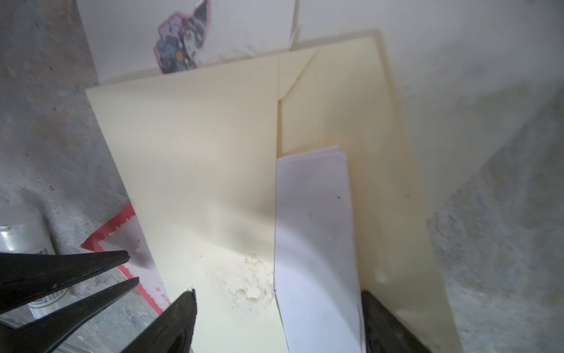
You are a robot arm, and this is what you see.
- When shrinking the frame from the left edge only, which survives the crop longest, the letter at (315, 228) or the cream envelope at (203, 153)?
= the letter
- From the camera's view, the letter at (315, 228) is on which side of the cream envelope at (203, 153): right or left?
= right
